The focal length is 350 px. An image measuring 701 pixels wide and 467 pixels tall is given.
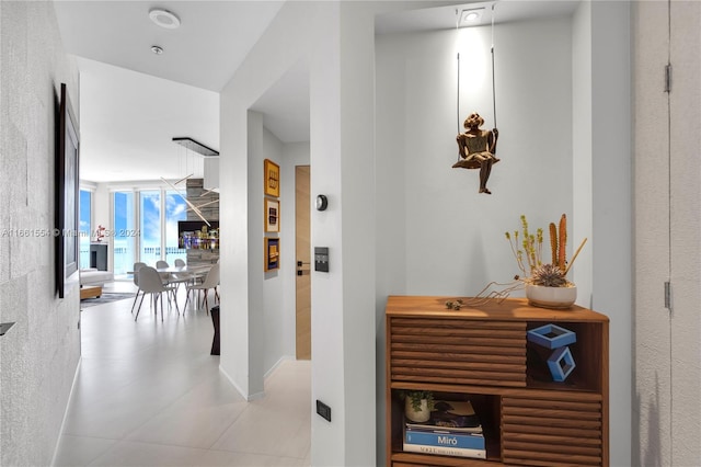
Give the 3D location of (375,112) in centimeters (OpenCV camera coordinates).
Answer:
(13, -65, 188)

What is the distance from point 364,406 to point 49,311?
1.86m

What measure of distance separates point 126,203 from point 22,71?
10661mm

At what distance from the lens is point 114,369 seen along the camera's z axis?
3510mm

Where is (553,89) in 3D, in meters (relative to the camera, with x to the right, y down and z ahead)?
(1.06, -0.75, 1.82)

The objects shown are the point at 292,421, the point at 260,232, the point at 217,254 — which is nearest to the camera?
the point at 292,421

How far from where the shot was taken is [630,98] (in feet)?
5.24

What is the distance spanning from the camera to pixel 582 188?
1704 millimetres

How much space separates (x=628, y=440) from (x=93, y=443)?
9.91ft

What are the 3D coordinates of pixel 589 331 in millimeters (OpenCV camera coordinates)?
(1085, 444, 1578)

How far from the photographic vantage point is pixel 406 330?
1.60 meters

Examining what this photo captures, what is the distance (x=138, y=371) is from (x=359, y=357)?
2.86 m

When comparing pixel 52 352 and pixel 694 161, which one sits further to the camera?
pixel 52 352

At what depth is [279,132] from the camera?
3.45 meters

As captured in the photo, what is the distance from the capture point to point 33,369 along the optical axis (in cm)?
161

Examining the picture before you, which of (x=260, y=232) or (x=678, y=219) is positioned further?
(x=260, y=232)

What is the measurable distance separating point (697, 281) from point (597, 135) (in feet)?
2.44

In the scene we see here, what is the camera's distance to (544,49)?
1.82 metres

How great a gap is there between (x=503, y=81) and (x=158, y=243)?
10.8 m

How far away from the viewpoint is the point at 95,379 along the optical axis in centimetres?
328

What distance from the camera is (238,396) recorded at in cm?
295

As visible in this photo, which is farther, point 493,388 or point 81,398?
point 81,398

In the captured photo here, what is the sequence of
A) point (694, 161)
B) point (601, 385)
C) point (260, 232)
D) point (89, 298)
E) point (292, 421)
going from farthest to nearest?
point (89, 298), point (260, 232), point (292, 421), point (601, 385), point (694, 161)
